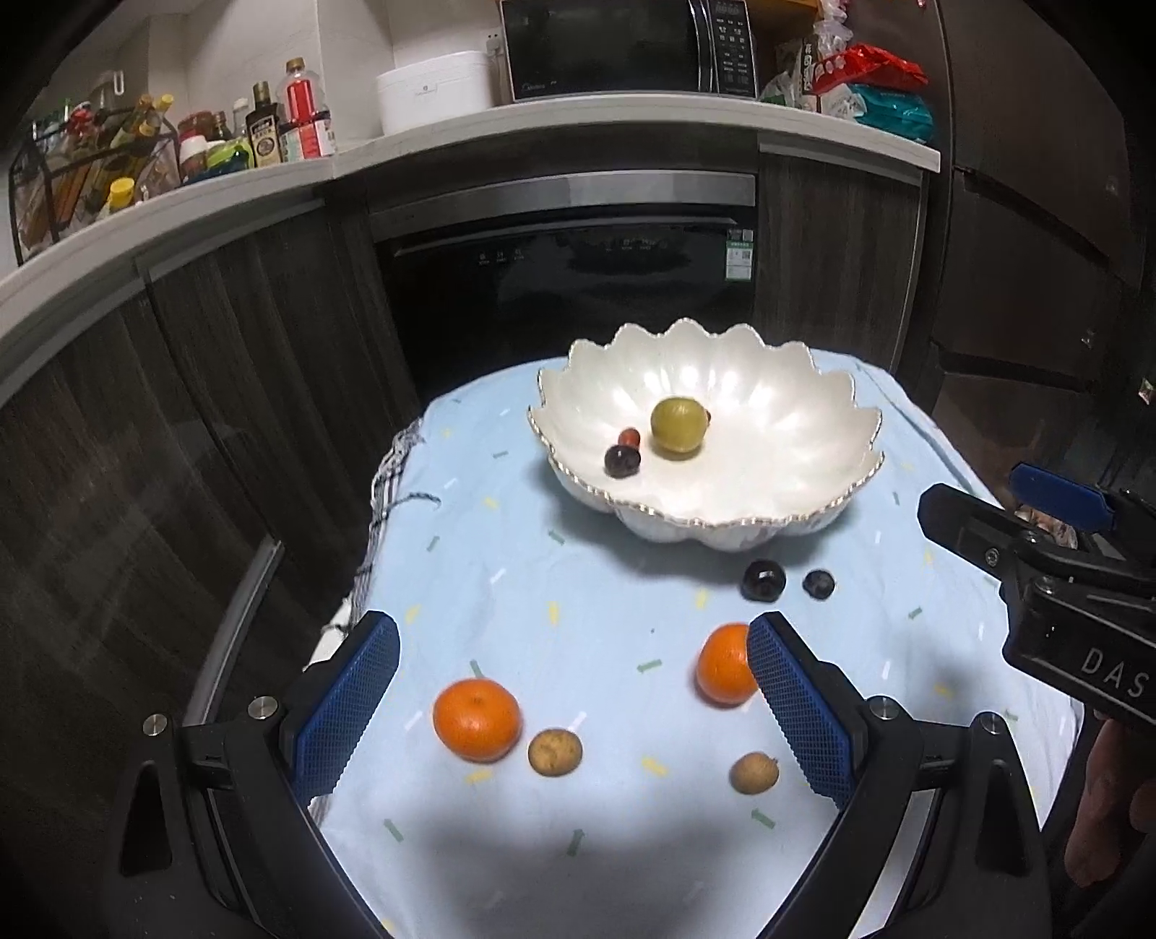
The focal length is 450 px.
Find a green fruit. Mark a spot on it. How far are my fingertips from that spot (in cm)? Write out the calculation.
Where the fingertips would meet: at (571, 606), depth ≈ 13.1 cm
Green fruit: at (680, 422), depth ≈ 33.6 cm
Ahead = object depth - fingertip depth = 33.6 - 13.1 = 20.5 cm
Right of the fingertips ≈ 8.4 cm
Down from the fingertips ≈ -8.8 cm
Straight-line distance = √(ahead² + right² + down²) = √(20.5² + 8.4² + (-8.8)²) = 23.8 cm
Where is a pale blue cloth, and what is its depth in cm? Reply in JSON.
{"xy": [524, 585], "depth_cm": 28.6}
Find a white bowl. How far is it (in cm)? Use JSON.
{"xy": [784, 458], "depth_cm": 34.4}
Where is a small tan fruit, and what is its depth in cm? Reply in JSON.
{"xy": [555, 751], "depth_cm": 18.6}
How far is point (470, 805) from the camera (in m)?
0.181
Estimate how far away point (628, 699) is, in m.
0.222
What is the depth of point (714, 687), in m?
0.198
